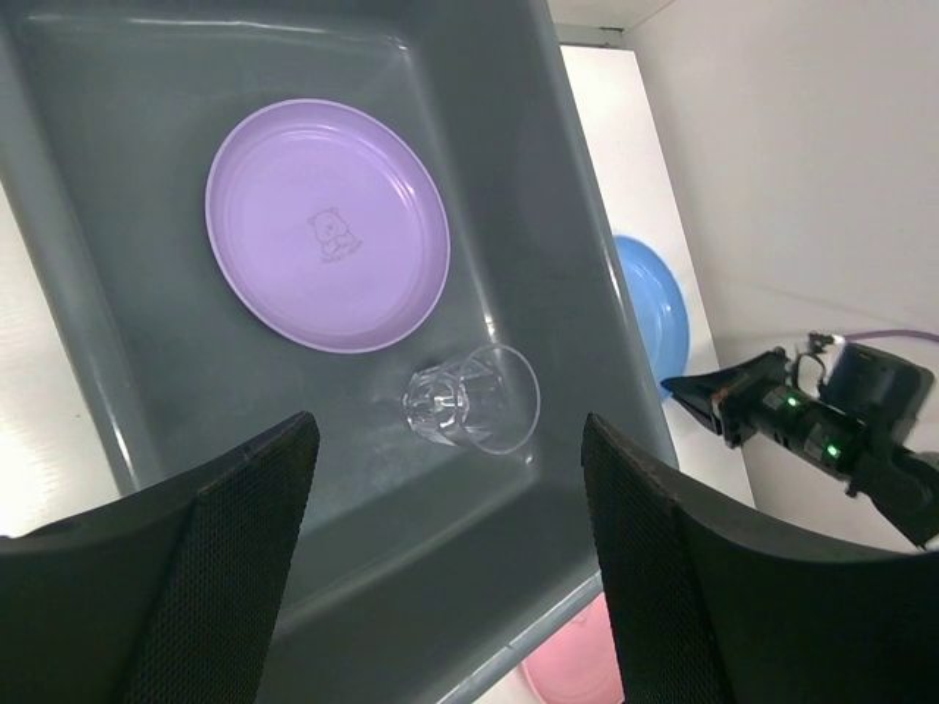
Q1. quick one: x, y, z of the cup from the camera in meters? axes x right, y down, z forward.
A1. [0.007, 0.039, 0.533]

